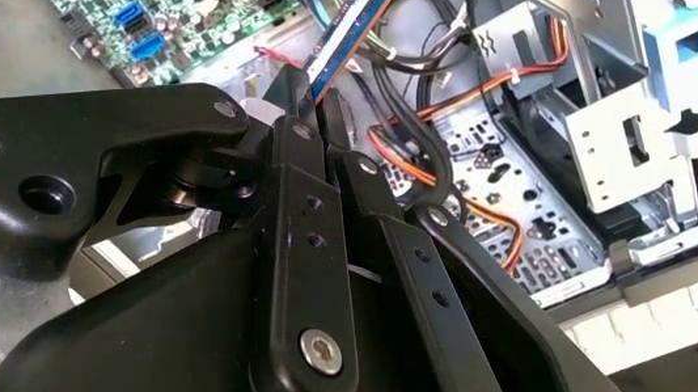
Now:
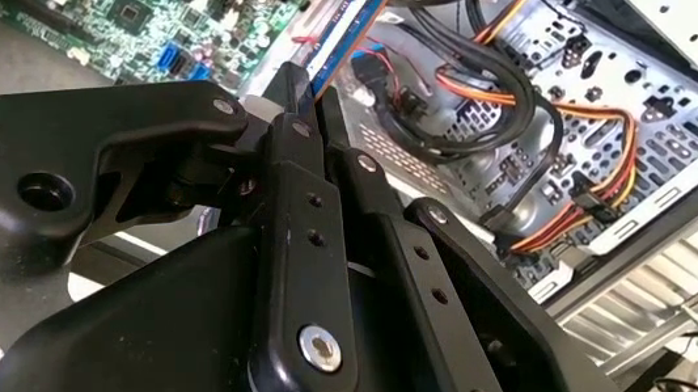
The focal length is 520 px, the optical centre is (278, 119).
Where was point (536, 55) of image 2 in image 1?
[454, 147]
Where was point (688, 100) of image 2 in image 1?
[567, 230]
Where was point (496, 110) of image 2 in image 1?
[406, 182]
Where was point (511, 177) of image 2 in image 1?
hidden
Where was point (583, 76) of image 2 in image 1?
[489, 180]
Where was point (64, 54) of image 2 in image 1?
out of view
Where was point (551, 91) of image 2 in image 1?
[460, 182]
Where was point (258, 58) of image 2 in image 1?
[216, 51]
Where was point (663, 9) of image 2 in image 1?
[590, 151]
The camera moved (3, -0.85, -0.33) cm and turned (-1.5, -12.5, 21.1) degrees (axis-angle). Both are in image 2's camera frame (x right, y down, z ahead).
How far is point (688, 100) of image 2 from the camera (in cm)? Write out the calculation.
In image 1: (567, 230)
Lens distortion: small
Without the rotation = (567, 230) rotated by (1.5, 12.5, -21.1) degrees = (759, 81)
Shift in x = 759 − 688 = 71 px
Pixels from centre = 759 − 278 = 481 px
Depth = (focal length × move right − pixels from centre × move ahead) / shift = (520 × 3 − 481 × (-0.33)) / 71 = (1560 − (-158.73)) / 71 = 1718.73 / 71 = 24.2 cm
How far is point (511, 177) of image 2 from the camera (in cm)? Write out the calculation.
In image 1: hidden, so can't triangulate
Estimated depth ≈ 31.6 cm
